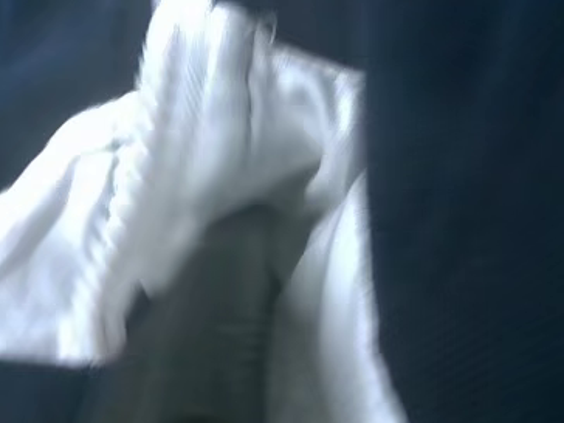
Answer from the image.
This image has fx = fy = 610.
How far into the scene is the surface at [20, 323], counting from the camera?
Its depth is about 85 mm.
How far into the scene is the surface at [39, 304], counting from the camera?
Its depth is about 86 mm.
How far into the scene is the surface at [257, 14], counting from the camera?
Its depth is about 91 mm.
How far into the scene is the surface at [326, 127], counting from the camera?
Its depth is about 86 mm.
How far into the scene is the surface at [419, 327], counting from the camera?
Its depth is about 71 mm.
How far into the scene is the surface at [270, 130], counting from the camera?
Its depth is about 88 mm.
